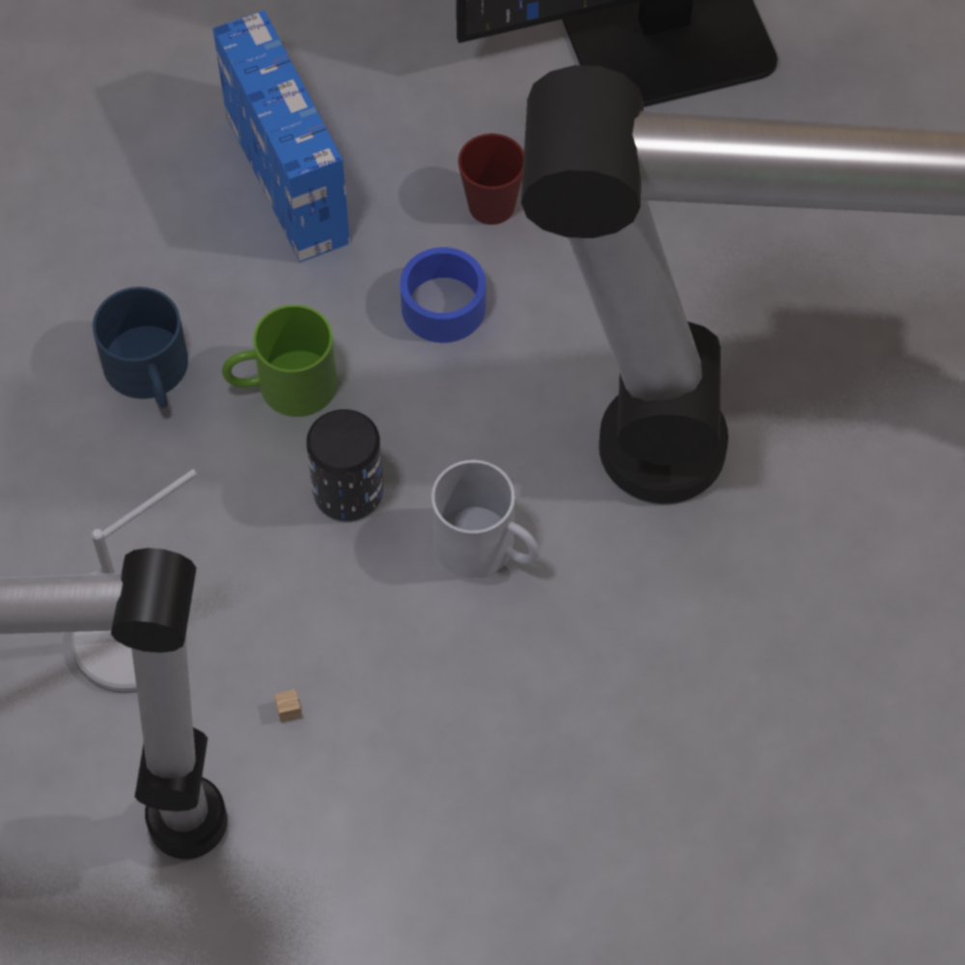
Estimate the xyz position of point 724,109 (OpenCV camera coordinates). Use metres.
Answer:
(0.275, -0.424, 2.766)

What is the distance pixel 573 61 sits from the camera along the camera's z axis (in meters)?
2.799

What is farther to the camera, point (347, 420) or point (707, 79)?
point (707, 79)

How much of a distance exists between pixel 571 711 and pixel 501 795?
11.3 centimetres

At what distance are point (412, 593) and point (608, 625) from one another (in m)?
0.201

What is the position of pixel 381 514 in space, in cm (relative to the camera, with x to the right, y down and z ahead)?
(-10.4, 3.3, 251.8)

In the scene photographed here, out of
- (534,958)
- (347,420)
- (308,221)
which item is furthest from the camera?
(308,221)

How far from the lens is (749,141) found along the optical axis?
6.937 feet

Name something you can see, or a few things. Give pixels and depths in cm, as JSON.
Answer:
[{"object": "block", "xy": [288, 705], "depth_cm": 239.3}, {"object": "cup", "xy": [491, 177], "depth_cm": 269.8}]

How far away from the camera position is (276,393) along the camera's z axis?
254.0cm

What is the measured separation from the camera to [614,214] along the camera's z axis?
6.855 feet

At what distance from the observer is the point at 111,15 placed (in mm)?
2831

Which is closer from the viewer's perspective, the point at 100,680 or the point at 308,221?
the point at 100,680

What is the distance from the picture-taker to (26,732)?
2402mm

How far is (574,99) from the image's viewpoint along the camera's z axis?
2071 mm

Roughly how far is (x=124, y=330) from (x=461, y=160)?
0.408 m

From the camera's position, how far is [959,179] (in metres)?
2.180

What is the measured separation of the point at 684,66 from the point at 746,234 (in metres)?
0.234
